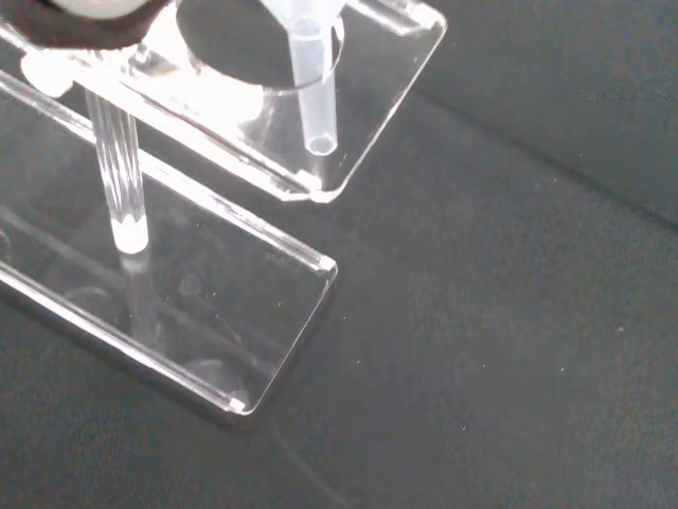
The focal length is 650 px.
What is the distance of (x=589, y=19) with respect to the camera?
515 millimetres

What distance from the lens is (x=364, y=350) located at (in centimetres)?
34.3

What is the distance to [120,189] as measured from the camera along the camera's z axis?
288 mm

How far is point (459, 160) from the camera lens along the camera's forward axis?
41.9cm

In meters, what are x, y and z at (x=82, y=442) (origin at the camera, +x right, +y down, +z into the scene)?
(-0.116, 0.084, 0.292)

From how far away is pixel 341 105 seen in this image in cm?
17.4

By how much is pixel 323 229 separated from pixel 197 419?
0.13 metres

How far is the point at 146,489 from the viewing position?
289 mm

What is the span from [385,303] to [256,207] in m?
0.09

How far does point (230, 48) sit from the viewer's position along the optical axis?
16.3 centimetres

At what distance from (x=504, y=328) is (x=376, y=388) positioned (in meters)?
0.09

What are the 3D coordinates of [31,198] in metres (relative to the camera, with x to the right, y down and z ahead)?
(-0.161, -0.029, 0.338)

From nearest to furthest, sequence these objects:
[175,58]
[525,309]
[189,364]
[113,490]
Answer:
[175,58], [113,490], [189,364], [525,309]

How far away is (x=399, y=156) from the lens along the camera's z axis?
409mm

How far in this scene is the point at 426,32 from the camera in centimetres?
19.4

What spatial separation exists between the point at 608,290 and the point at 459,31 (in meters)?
0.21

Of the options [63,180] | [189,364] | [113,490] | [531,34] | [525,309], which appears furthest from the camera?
[531,34]

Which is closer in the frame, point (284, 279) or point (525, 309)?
point (284, 279)

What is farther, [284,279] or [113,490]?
[284,279]

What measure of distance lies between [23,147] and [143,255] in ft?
0.29

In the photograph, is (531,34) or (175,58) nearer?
(175,58)

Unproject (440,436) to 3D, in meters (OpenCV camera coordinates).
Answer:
(0.050, 0.092, 0.331)

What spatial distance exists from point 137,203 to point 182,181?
6.3 cm
